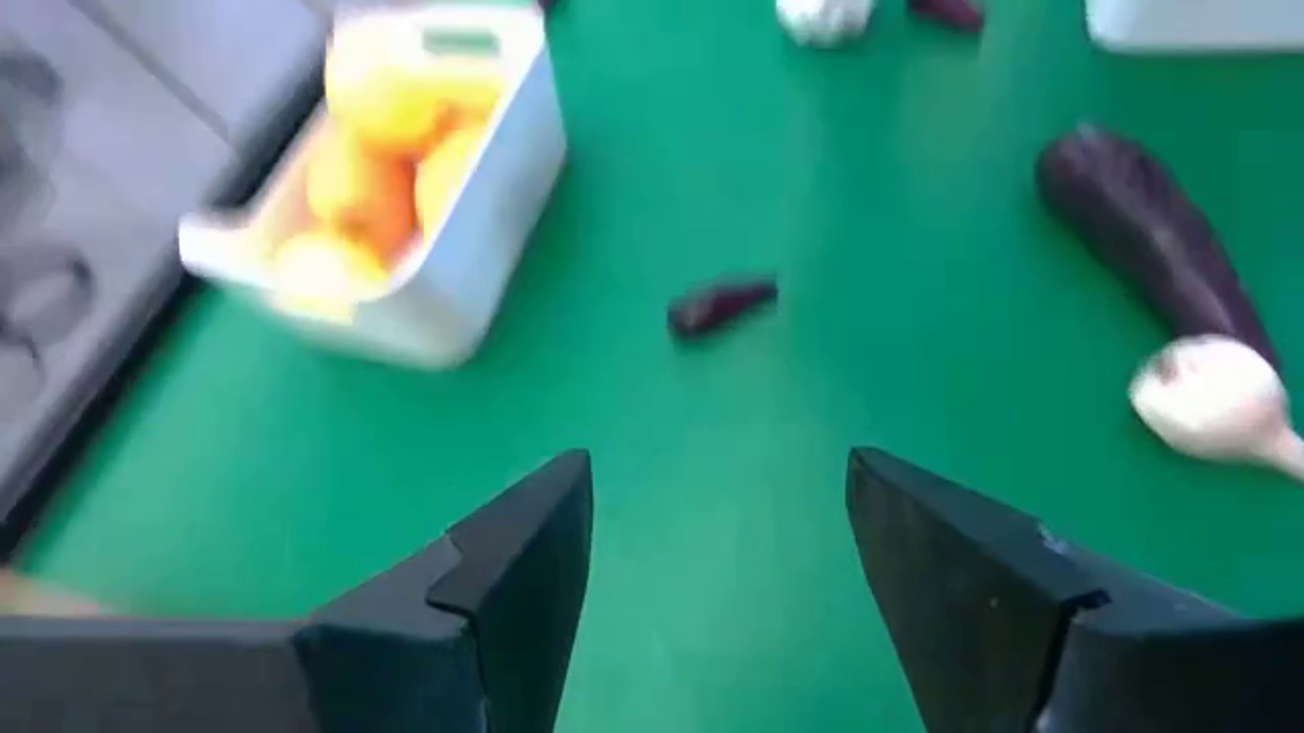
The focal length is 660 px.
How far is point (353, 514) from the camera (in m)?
0.33
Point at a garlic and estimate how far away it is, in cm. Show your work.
Pixel: (1207, 389)
Edge pixels: (1210, 459), (1237, 340)
Size in the image = sqrt((1237 - 1210)^2 + (459 - 340)^2) = 122 px
True size: about 4.7 cm
Distance = focal length * true size / size in the image = 660 * 4.7 / 122 = 25.4 cm
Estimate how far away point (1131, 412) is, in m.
0.29
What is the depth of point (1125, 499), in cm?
27.4
